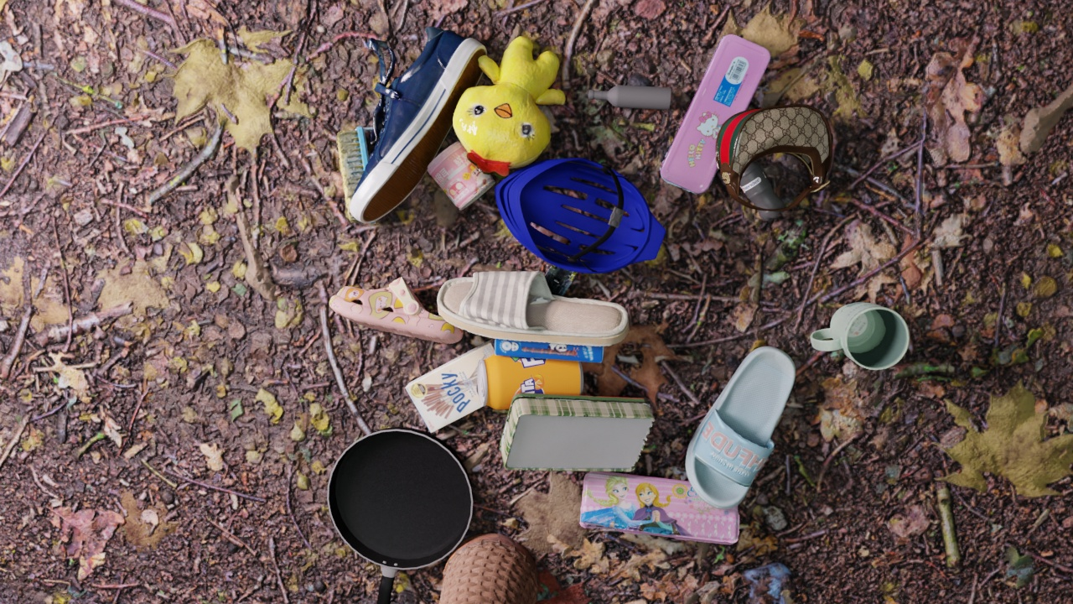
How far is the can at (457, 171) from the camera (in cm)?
108.3
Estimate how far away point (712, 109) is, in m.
1.041
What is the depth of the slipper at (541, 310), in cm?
106.7
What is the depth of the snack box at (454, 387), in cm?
115.4
